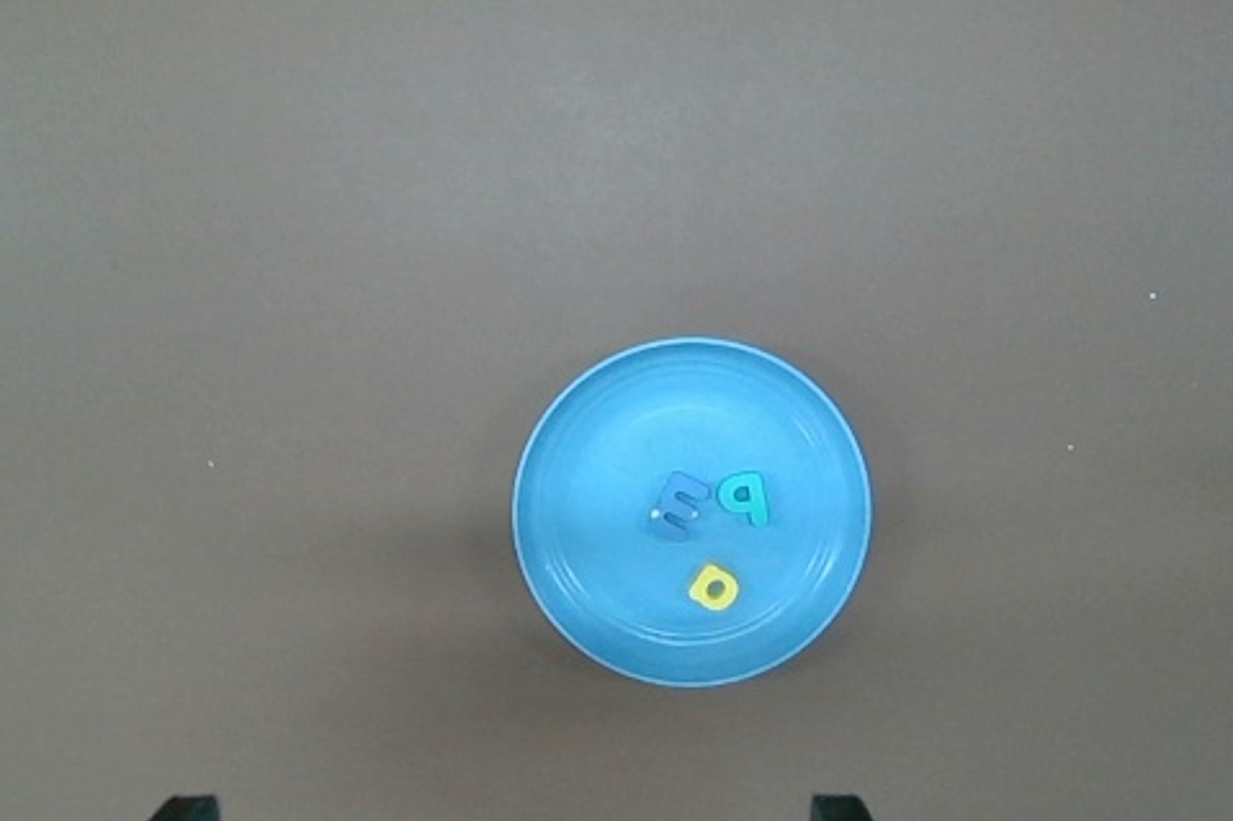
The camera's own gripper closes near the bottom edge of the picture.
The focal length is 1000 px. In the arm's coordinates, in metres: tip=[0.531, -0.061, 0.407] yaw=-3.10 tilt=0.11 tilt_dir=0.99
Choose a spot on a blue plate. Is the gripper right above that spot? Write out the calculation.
Blue plate: at (691, 508)
Spot straight below the gripper: (608, 426)
Error right in the picture ≈ 0.046 m
Error up in the picture ≈ -0.048 m
Picture right, in the arm's axes = (cos(yaw), sin(yaw)) = (cos(-3.10), sin(-3.10)) = (-0.999, -0.042)
Picture up, in the arm's axes = (-sin(yaw), cos(yaw)) = (0.042, -0.999)
Move = error right × picture right + error up × picture up = 0.046 × (-0.999, -0.042) + (-0.048) × (0.042, -0.999) = (-0.048, 0.046) m
New position = tip + move = (0.531, -0.061) + (-0.048, 0.046) = (0.483, -0.015) m
Length of the move = √((-0.048)² + 0.046²) = 0.066 m
Lined up (within 0.02 m)? 0.066 ≥ 0.02, so no
